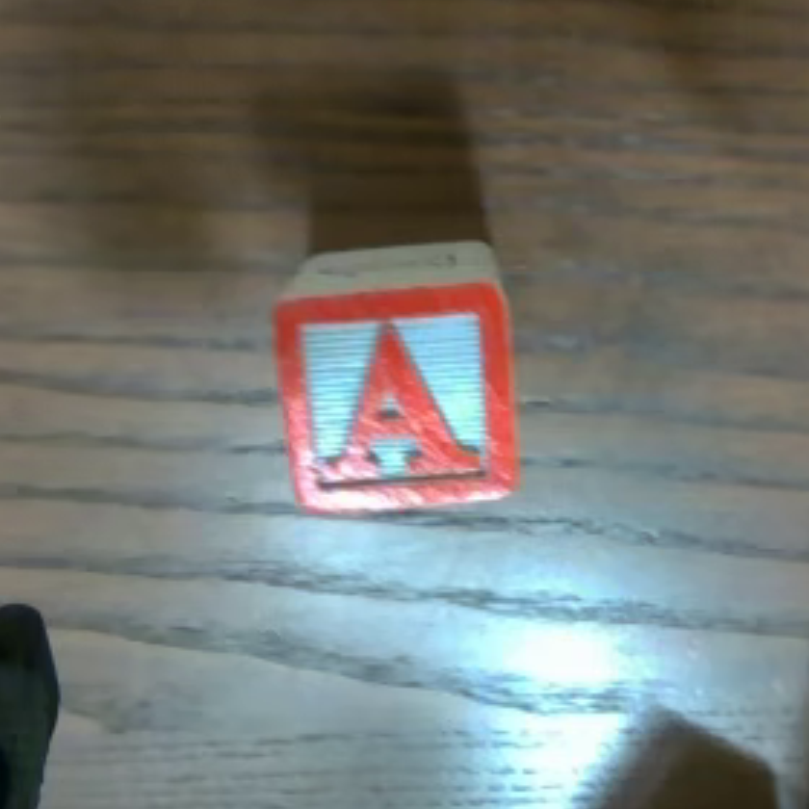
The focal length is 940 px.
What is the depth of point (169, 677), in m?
0.17
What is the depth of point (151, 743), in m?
0.17
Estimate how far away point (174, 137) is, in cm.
14.1
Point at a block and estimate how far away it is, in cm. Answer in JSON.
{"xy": [394, 325], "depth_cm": 11.9}
